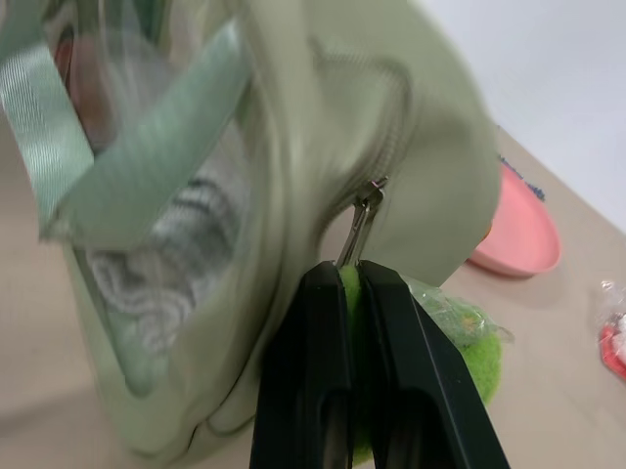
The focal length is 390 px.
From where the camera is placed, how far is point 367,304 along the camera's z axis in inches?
2.90

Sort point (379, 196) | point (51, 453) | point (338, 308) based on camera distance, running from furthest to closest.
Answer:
point (51, 453), point (379, 196), point (338, 308)

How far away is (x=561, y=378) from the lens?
30.1 centimetres

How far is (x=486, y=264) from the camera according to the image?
0.335m

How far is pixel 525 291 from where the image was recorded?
35.8 centimetres

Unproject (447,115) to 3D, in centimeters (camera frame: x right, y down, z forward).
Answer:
(3.7, -3.1, 10.2)

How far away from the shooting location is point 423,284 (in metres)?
0.106

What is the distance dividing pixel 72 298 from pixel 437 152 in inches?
6.80

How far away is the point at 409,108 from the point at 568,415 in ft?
0.967

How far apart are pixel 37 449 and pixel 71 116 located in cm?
12.0

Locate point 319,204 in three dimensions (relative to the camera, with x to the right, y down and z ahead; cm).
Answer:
(0.2, -0.5, 7.2)

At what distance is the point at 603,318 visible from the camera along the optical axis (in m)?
0.389

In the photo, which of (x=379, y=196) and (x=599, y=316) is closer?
(x=379, y=196)

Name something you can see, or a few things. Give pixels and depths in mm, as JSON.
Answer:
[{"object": "lime-green plush keychain", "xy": [479, 357], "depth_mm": 94}]

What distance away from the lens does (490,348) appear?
97mm

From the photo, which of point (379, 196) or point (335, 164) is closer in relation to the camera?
point (335, 164)

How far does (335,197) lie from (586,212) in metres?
0.651

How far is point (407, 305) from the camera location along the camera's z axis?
71mm
